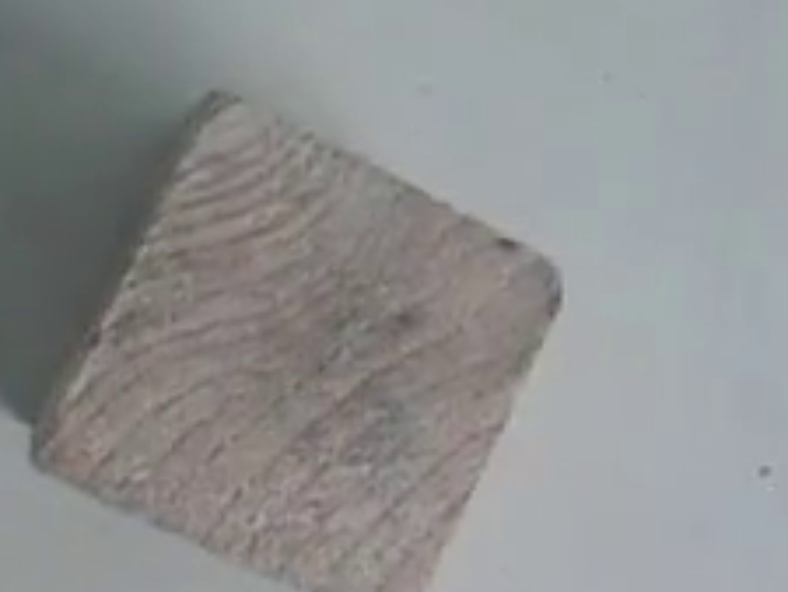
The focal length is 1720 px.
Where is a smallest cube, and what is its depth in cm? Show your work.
Pixel: (295, 380)
Endpoints: (210, 548), (395, 179)
Span in the image = sqrt((395 - 210)^2 + (548 - 179)^2) = 413 px
True span ≈ 4.8 cm
Distance from the camera = focal length * true span / span in the image = 1720 * 4.8 / 413 = 20.0 cm
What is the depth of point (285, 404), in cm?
20.0
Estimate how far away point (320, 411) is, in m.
0.201
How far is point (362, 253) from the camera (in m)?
0.201
